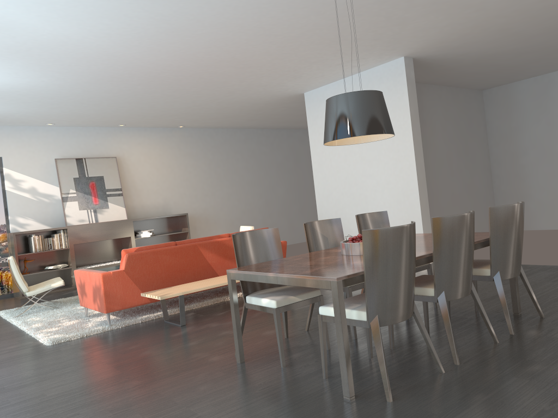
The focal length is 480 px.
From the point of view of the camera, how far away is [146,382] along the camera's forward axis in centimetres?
346

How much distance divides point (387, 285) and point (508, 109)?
29.6 ft

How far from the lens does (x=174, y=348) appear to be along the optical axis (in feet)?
13.9

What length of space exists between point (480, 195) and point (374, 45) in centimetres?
526

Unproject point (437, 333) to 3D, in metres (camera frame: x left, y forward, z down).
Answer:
(-1.26, 3.83, 1.03)

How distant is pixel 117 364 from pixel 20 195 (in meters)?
6.37

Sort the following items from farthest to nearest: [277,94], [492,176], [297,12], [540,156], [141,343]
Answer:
1. [492,176]
2. [540,156]
3. [277,94]
4. [297,12]
5. [141,343]

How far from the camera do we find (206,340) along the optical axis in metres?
4.40

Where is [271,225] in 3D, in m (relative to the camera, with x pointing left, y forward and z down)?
(0.21, 12.71, 0.55)

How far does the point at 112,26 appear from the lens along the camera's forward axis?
4.93 m

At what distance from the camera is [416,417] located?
2.49 meters

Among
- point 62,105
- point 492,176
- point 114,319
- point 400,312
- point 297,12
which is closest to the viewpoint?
point 400,312

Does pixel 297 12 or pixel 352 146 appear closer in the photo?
pixel 297 12

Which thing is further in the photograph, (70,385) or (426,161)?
(426,161)

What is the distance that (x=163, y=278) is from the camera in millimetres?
5609

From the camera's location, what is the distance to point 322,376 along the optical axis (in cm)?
319

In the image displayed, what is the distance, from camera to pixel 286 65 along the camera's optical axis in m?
7.03

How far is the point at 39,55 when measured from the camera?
550cm

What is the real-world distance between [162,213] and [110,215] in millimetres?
1331

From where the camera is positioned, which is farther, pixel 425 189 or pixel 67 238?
pixel 67 238

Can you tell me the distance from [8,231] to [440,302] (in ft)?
27.3

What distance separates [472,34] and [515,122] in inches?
176

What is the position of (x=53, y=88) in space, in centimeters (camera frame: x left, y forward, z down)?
(323, 691, -166)
